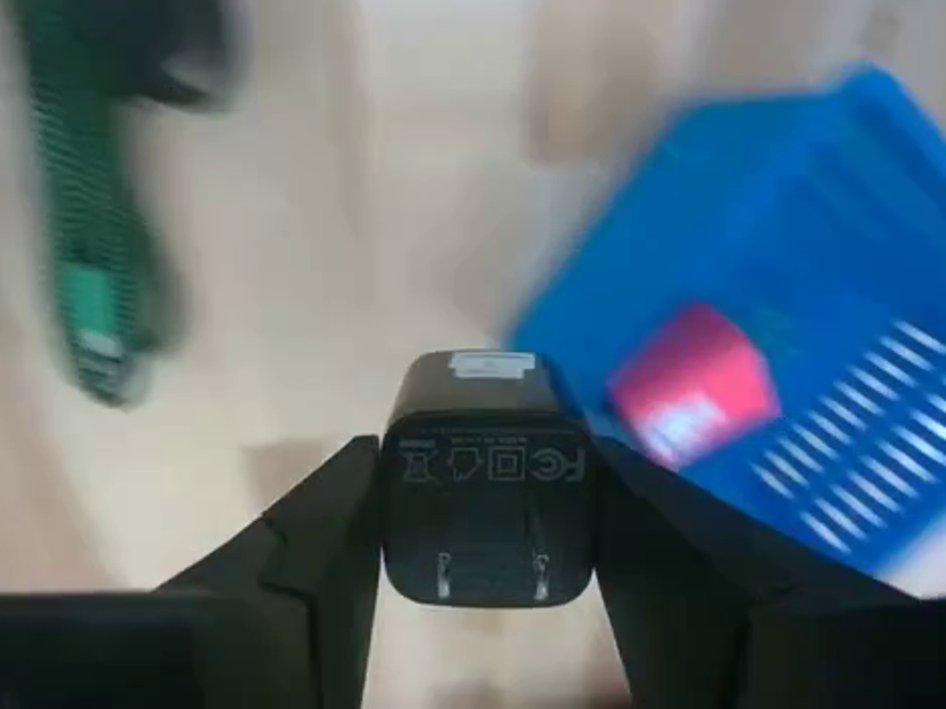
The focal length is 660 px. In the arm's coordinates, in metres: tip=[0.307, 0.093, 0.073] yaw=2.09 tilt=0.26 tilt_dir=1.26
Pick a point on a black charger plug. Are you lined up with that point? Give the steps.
Black charger plug: at (485, 436)
Where the gripper would land: (485, 462)
Error right in the picture: about -0.004 m
Error up in the picture: about 0.017 m
Picture right, in the arm's axes = (cos(yaw), sin(yaw)) = (cos(2.09), sin(2.09)) = (-0.496, 0.868)
Picture up, in the arm's axes = (-sin(yaw), cos(yaw)) = (-0.868, -0.496)
Move = error right * picture right + error up * picture up = -0.004 * (-0.496, 0.868) + 0.017 * (-0.868, -0.496) = (-0.013, -0.012) m
Goal = tip + move = (0.307, 0.093) + (-0.013, -0.012) = (0.294, 0.081) m
Length of the move = sqrt((-0.013)^2 + (-0.012)^2) = 0.018 m
Lined up (within 0.02 m)? 0.018 < 0.02, so yes
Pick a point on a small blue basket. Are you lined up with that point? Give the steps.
Small blue basket: at (825, 302)
Where the gripper would land: (485, 462)
Error right in the picture: about 0.143 m
Error up in the picture: about -0.028 m (as if seen from straight overhead; perspective puts the point's pixel above the landing spot)
Picture right, in the arm's axes = (cos(yaw), sin(yaw)) = (cos(2.09), sin(2.09)) = (-0.496, 0.868)
Picture up, in the arm's axes = (-sin(yaw), cos(yaw)) = (-0.868, -0.496)
Move = error right * picture right + error up * picture up = 0.143 * (-0.496, 0.868) + (-0.028) * (-0.868, -0.496) = (-0.047, 0.138) m
Goal = tip + move = (0.307, 0.093) + (-0.047, 0.138) = (0.260, 0.231) m
Length of the move = sqrt((-0.047)^2 + 0.138^2) = 0.146 m
Lined up (within 0.02 m)? 0.146 >= 0.02, so no
